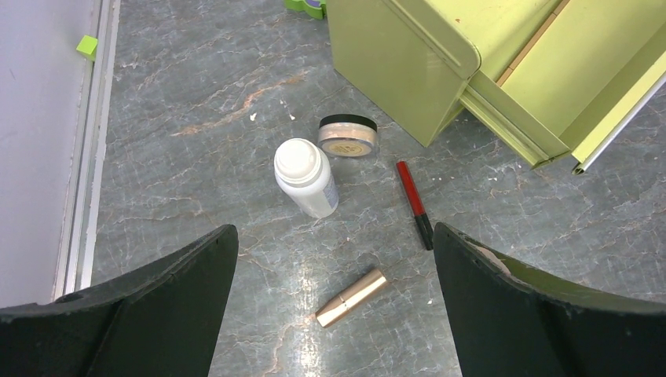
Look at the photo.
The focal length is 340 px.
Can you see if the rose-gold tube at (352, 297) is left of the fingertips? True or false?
false
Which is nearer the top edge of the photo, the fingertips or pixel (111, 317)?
The fingertips are closer to the top edge than pixel (111, 317).
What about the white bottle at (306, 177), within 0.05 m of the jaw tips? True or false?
false
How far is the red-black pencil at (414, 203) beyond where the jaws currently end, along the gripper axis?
13.8 cm in the pointing direction.
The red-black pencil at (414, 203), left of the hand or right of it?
Right, judging by the image.
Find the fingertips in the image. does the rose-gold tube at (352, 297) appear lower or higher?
The rose-gold tube at (352, 297) is lower in the image.
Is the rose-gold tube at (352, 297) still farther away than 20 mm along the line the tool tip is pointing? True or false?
true
